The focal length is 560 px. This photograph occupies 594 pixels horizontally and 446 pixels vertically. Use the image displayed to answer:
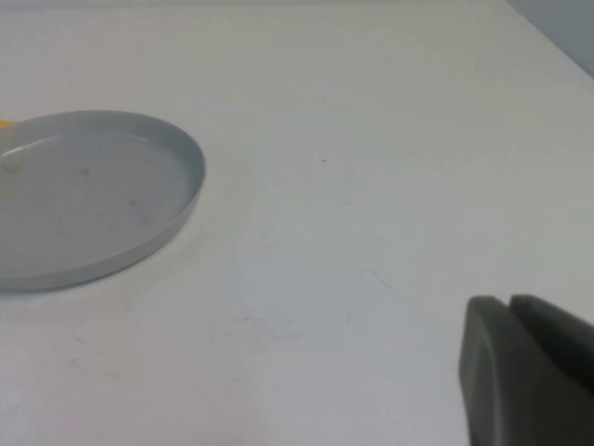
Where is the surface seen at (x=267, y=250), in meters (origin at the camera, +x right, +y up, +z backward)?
(-0.017, -0.010, -0.356)

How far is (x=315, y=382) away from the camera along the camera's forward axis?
277mm

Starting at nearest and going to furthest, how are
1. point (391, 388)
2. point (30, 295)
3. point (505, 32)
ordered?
point (391, 388) < point (30, 295) < point (505, 32)

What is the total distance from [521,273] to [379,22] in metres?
0.468

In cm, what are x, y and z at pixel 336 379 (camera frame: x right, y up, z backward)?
(2.0, -7.1, -27.8)

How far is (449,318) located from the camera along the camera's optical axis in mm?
312

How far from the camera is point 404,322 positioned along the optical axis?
308 millimetres

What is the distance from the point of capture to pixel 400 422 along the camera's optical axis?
260 mm

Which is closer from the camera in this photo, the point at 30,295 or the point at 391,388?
the point at 391,388

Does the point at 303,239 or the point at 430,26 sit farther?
the point at 430,26

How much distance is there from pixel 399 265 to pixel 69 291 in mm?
195

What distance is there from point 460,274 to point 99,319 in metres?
0.209

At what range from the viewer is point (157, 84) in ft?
1.812

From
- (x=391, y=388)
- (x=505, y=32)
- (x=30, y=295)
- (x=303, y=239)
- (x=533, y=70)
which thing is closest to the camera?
(x=391, y=388)

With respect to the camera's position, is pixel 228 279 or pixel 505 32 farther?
pixel 505 32

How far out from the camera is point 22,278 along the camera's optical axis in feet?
1.023

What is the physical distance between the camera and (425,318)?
0.312m

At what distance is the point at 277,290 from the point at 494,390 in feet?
0.814

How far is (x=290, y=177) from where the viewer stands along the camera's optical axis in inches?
16.70

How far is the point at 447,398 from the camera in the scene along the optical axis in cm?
27.1

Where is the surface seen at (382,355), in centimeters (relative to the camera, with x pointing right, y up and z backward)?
(4.5, -6.2, -29.1)

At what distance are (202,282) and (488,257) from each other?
6.97 inches

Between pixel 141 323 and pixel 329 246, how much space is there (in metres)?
0.124
